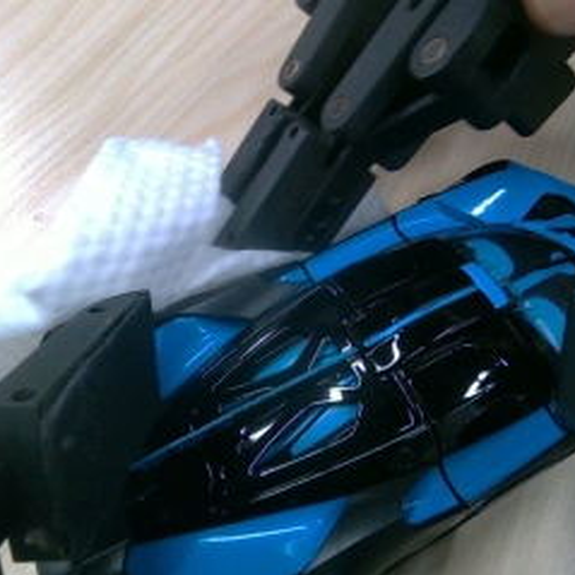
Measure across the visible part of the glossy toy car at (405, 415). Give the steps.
Physical size ~ 6.2 cm
Opposite edges: (332, 248), (454, 525)
Size in pixels = sqrt((454 - 332)**2 + (525 - 248)**2) = 303 px
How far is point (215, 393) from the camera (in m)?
0.095
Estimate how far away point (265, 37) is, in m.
0.211
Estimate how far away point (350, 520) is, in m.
0.088
